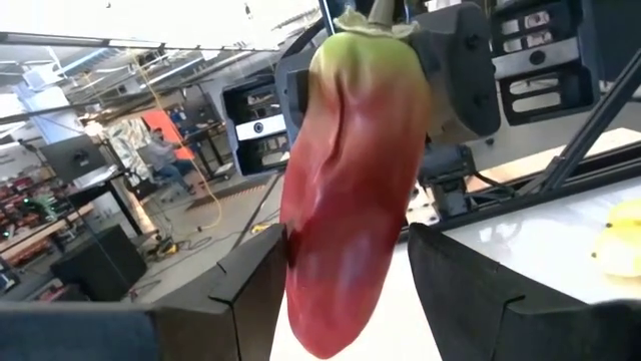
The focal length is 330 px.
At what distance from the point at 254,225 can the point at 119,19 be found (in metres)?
2.961

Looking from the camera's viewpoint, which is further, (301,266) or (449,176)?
(449,176)

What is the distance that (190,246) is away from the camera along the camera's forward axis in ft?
11.343

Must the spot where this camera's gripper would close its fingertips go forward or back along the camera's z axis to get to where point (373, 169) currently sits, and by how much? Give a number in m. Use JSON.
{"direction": "back", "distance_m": 0.021}

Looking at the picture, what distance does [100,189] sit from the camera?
3571 millimetres

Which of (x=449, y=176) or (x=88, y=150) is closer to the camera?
(x=449, y=176)

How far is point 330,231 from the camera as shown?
9.4 centimetres

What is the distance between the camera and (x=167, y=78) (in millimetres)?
4759

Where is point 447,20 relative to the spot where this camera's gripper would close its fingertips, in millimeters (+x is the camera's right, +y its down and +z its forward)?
(39, -84, 18)

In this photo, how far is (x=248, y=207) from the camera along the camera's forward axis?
3739 millimetres

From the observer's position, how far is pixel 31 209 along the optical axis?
3050 millimetres

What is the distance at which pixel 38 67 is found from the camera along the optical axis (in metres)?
4.185

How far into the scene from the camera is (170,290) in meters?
2.711

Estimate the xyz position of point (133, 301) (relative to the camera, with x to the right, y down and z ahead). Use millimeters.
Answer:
(-1621, 1013, 2761)

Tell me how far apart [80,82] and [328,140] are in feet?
18.527

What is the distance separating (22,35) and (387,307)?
4.179 m

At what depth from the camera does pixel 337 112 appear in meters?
0.087

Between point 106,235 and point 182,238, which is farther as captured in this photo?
point 182,238

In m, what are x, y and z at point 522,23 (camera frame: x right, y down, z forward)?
(0.092, -0.074, 0.148)

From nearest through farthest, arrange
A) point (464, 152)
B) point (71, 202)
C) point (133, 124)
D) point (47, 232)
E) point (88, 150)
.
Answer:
point (464, 152), point (47, 232), point (71, 202), point (88, 150), point (133, 124)

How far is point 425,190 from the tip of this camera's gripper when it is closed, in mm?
563

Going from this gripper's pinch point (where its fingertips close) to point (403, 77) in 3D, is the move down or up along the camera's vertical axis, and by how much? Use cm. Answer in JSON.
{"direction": "up", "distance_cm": 4.7}

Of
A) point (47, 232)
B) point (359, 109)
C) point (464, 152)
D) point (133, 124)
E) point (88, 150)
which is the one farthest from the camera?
point (133, 124)

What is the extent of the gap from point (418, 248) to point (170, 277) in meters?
3.281

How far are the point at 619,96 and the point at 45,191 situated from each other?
13.532 ft

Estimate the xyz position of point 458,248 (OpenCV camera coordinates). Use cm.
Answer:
(3.5, 1.7, 8.4)

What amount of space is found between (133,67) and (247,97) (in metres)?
5.386
